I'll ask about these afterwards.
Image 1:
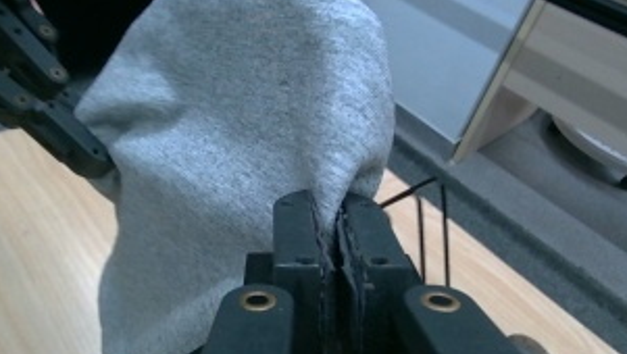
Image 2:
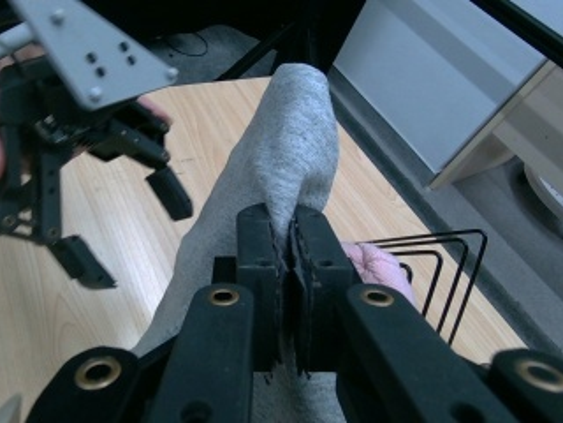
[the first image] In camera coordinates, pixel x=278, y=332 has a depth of 6 centimetres.
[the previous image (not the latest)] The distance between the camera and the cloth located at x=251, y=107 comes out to 15 centimetres.
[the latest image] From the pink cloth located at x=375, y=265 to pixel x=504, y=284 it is 140 centimetres.
